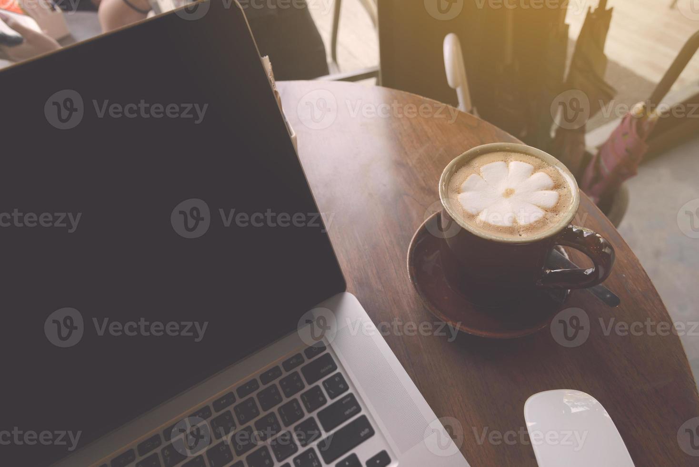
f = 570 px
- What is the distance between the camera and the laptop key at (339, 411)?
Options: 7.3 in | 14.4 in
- 14.4 in
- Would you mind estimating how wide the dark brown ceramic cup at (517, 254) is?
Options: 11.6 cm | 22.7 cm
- 11.6 cm
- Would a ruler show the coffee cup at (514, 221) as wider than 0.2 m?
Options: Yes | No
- No
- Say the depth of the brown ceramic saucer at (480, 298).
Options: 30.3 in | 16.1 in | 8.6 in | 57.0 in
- 16.1 in
